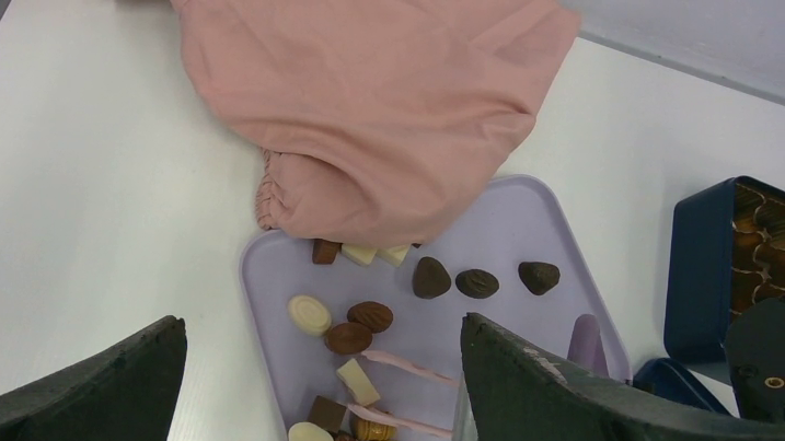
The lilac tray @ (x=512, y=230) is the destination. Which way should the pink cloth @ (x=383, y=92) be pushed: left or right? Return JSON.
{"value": "right"}
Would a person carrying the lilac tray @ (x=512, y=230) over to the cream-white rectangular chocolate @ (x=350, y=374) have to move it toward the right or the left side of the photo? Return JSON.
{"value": "left"}
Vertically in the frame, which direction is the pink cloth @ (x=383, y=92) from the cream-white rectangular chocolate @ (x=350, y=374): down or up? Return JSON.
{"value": "up"}
